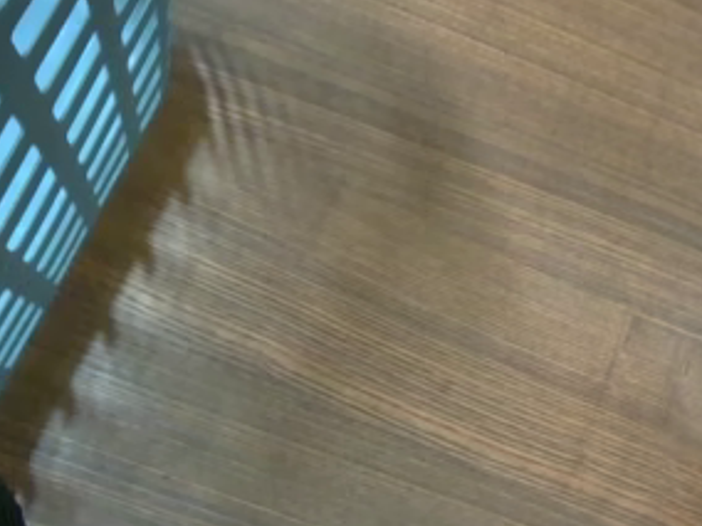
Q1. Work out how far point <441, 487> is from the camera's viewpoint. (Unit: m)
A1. 0.379

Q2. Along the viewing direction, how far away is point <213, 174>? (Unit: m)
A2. 0.396

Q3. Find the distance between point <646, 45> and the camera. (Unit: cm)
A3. 43.4

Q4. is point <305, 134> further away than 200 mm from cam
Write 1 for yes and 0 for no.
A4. 1

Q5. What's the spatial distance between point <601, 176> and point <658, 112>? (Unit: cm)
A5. 5.3

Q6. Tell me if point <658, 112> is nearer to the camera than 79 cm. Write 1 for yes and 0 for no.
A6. 1

